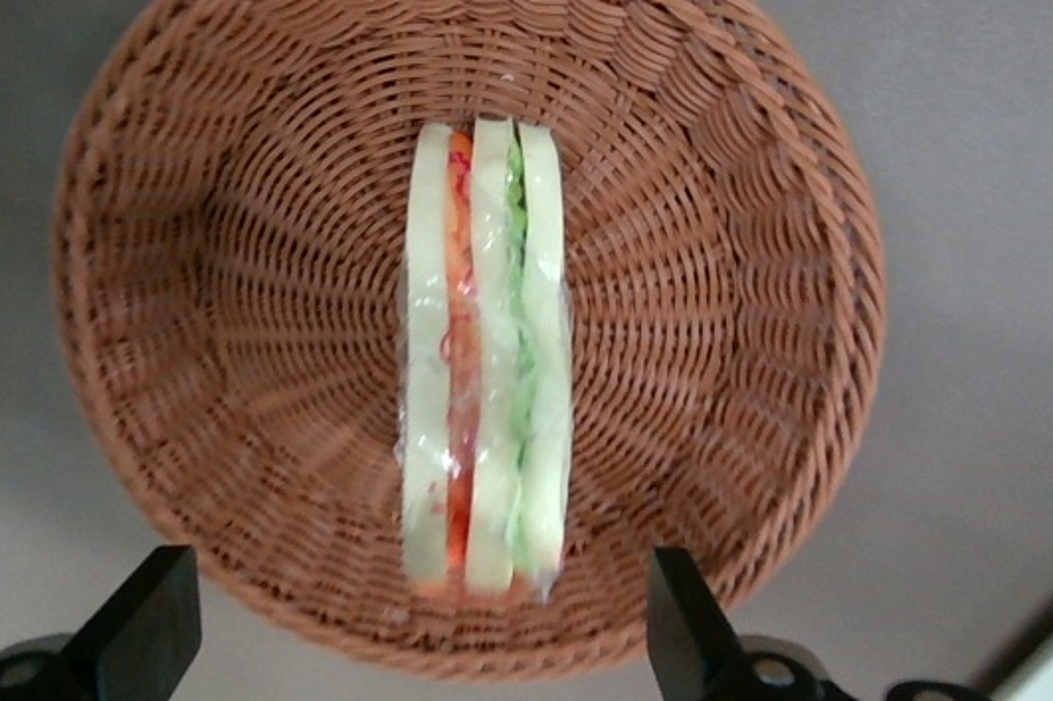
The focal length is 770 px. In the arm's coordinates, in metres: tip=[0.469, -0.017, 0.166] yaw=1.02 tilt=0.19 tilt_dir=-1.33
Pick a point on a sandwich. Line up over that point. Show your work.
Sandwich: at (485, 351)
Where the gripper would land: (469, 439)
Error right in the image ≈ 0.003 m
Error up in the image ≈ 0.020 m
Image right, in the arm's axes = (cos(yaw), sin(yaw)) = (cos(1.02), sin(1.02)) = (0.523, 0.852)
Image up, in the arm's axes = (-sin(yaw), cos(yaw)) = (-0.852, 0.523)
Move = error right · image right + error up · image up = 0.003 · (0.523, 0.852) + 0.020 · (-0.852, 0.523) = (-0.015, 0.013) m
New position = tip + move = (0.469, -0.017) + (-0.015, 0.013) = (0.454, -0.004) m
Distance to move = √((-0.015)² + 0.013²) = 0.01985 m
Lined up to begin with (within 0.02 m)? 0.01985 < 0.02, so yes
